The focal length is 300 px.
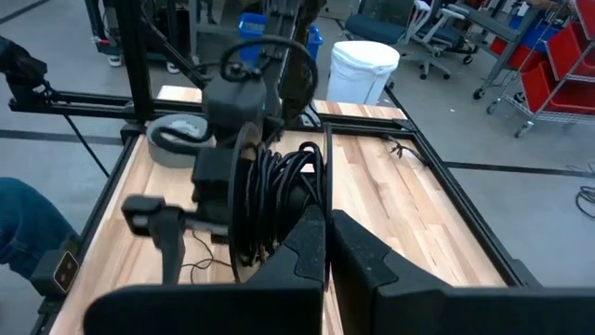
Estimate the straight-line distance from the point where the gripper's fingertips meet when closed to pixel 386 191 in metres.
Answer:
0.61

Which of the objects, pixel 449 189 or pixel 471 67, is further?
pixel 471 67

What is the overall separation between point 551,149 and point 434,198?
283.3 centimetres

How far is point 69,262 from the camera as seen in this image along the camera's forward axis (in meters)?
0.41

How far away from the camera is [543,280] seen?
158.2 centimetres

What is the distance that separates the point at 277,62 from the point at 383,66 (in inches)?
63.11

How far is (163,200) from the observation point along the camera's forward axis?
0.935 feet

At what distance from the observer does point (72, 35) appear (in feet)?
8.62

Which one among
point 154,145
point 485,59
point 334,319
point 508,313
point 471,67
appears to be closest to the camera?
point 508,313

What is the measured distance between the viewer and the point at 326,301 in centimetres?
46.8

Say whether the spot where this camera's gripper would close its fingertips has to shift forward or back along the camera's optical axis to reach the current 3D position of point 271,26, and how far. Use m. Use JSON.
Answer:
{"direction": "forward", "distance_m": 0.306}

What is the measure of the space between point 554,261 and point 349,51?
67.17 inches

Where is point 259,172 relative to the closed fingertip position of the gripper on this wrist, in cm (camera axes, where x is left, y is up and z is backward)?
(2.6, 1.7, -1.2)

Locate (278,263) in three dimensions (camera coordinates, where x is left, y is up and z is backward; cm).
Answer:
(0.4, -2.1, -6.5)

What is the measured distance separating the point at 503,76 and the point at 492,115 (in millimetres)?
692

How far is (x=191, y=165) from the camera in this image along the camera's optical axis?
63.3 cm

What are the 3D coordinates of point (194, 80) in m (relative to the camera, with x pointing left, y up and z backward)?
(0.238, 0.201, -0.683)

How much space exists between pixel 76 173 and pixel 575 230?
2.99 meters

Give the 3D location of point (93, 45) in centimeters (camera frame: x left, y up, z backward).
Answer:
(177.4, 106.7, -256.5)

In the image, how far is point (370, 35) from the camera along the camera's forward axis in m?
2.64

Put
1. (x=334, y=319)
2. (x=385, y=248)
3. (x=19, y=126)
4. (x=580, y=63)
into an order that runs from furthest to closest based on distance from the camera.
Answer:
1. (x=580, y=63)
2. (x=19, y=126)
3. (x=334, y=319)
4. (x=385, y=248)

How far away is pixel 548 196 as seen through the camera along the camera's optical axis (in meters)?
2.15

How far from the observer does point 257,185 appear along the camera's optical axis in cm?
12.0

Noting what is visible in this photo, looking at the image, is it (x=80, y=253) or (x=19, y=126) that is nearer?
(x=80, y=253)

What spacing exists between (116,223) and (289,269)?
0.54 meters

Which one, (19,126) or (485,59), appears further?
(485,59)

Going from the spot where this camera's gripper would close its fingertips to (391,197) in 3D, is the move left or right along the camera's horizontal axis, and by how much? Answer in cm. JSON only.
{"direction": "right", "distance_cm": 19.9}
